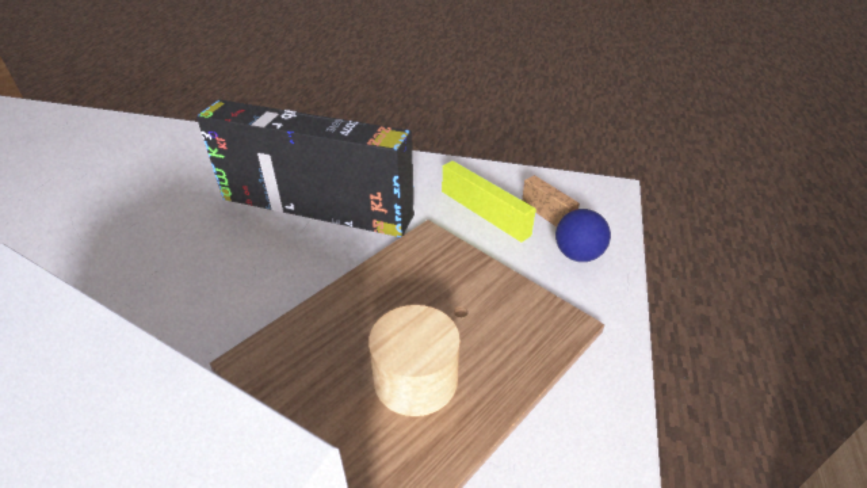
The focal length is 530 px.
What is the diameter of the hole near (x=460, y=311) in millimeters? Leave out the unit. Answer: 11
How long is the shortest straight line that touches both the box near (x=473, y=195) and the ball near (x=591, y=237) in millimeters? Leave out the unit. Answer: 21
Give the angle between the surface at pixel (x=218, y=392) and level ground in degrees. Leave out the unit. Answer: 0
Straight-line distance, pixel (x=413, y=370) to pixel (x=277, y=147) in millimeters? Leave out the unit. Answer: 235
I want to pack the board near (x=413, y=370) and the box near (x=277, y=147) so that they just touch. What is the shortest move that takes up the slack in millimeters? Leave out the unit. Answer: 6
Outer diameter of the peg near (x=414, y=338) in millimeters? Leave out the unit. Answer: 53
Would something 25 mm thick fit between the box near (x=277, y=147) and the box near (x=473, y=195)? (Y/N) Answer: Y.
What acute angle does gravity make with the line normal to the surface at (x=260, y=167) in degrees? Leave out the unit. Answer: 90
